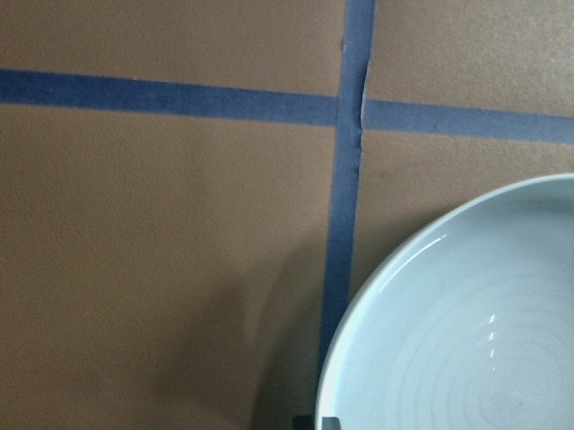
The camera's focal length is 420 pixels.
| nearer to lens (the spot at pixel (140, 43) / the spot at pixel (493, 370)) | spot at pixel (140, 43) |
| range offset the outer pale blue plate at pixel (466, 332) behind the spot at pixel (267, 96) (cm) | 2.3 |
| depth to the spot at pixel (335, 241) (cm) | 15.9 |
